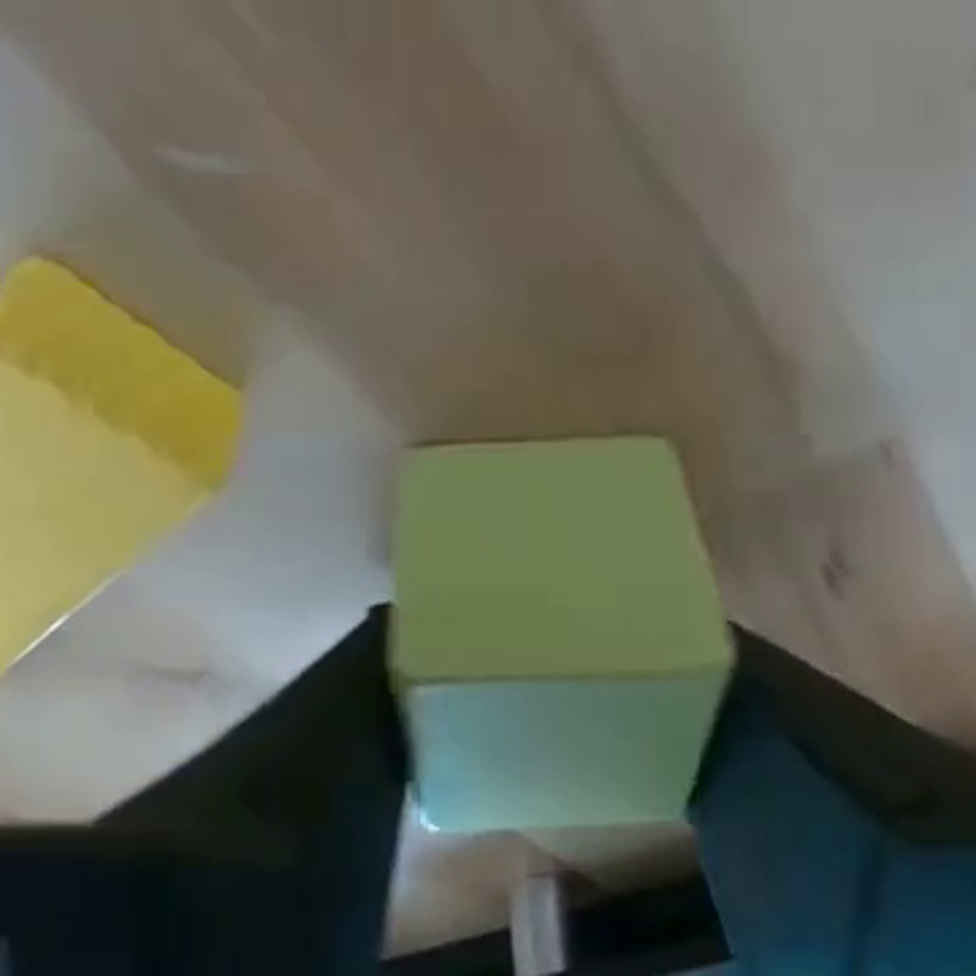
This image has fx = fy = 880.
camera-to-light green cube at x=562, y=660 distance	7.8 cm
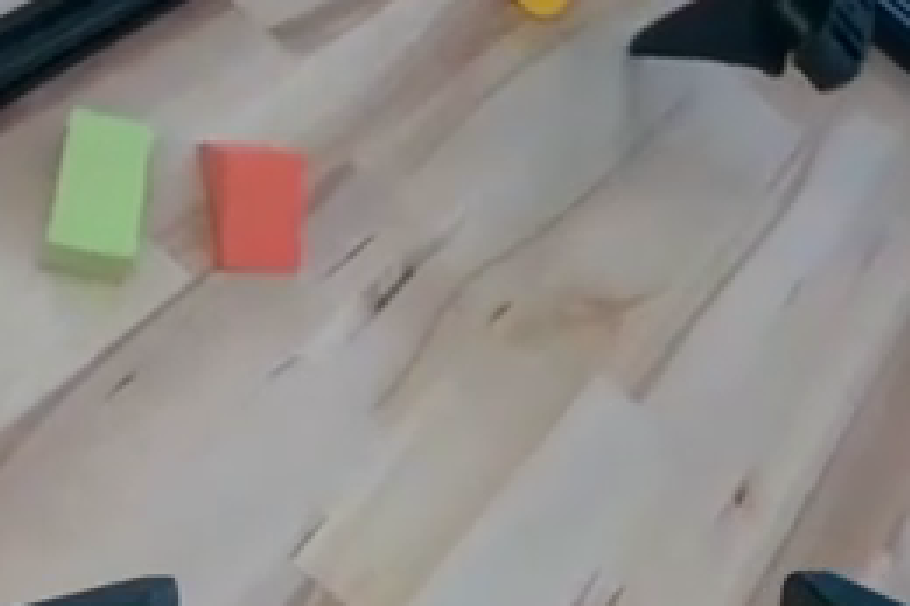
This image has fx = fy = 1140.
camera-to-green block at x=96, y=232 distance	38.3 cm
